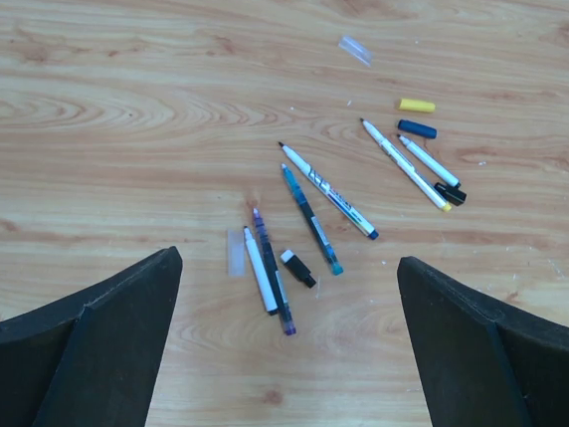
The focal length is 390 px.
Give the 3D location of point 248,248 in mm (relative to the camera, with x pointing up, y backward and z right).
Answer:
(-32, -359, -33)

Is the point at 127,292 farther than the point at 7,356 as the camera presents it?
Yes

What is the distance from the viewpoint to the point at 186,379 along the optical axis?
0.328 m

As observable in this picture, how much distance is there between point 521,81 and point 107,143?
48.0 cm

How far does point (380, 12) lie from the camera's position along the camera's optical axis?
45.7cm

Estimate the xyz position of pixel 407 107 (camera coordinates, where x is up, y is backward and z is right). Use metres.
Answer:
(0.116, -0.423, 0.135)

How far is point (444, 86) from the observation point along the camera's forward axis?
44.7 centimetres

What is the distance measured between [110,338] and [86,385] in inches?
0.51

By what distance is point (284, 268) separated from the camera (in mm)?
365

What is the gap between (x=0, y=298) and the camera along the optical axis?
0.320 meters

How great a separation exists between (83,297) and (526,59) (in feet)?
1.853

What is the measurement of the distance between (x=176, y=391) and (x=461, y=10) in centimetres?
53.5

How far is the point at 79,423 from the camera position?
0.082m

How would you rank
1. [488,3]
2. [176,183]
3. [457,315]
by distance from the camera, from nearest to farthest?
[457,315]
[176,183]
[488,3]

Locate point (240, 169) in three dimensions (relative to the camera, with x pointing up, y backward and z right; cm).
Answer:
(4.3, -38.1, -4.3)

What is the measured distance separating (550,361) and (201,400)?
319mm

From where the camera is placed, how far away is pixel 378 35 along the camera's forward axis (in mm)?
449

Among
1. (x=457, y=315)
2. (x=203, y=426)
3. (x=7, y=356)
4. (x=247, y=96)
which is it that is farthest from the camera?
(x=247, y=96)

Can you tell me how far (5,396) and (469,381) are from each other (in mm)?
92

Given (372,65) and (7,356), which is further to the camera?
(372,65)

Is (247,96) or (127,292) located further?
(247,96)

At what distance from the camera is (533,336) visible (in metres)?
0.072

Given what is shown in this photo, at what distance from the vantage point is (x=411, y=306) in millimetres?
131
